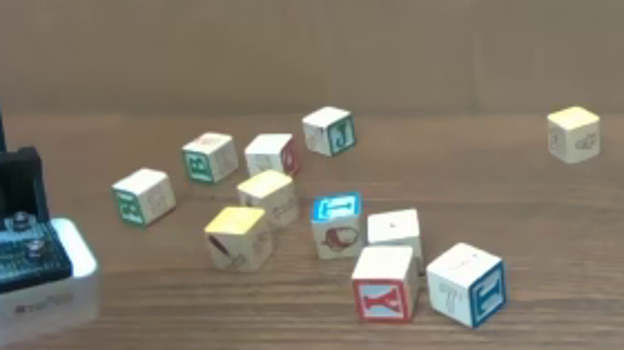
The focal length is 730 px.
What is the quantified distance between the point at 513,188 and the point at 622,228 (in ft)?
0.300

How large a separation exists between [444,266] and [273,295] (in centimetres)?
11.5

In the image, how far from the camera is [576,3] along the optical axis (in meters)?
0.556

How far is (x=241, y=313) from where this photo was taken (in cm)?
44.1

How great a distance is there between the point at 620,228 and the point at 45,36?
2.178 ft

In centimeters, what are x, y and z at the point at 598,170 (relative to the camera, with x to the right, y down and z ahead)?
(20.9, -0.3, 50.4)

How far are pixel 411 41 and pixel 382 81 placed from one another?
0.168 feet

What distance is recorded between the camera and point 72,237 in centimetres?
29.6

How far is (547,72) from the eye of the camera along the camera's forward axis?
1.950 ft

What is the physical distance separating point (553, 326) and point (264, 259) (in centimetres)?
19.5

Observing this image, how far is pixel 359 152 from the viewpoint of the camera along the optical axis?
0.606 meters

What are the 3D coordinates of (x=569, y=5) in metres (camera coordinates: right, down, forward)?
(0.209, -0.138, 0.559)

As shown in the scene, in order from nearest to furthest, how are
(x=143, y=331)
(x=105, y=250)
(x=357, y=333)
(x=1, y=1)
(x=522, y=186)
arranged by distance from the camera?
(x=357, y=333)
(x=143, y=331)
(x=522, y=186)
(x=105, y=250)
(x=1, y=1)

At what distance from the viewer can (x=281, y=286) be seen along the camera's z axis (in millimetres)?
458

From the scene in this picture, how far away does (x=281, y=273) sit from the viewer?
1.546ft

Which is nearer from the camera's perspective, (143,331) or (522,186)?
(143,331)

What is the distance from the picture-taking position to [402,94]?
2.185 feet

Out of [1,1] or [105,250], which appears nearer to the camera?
[105,250]

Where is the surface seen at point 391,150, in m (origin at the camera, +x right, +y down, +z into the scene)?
(0.067, -0.021, 0.599)

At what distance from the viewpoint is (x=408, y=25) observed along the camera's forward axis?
0.630 metres

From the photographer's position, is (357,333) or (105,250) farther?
(105,250)

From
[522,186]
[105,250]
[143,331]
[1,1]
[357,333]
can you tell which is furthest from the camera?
[1,1]

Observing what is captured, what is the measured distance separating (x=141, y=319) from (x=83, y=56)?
1.493 ft
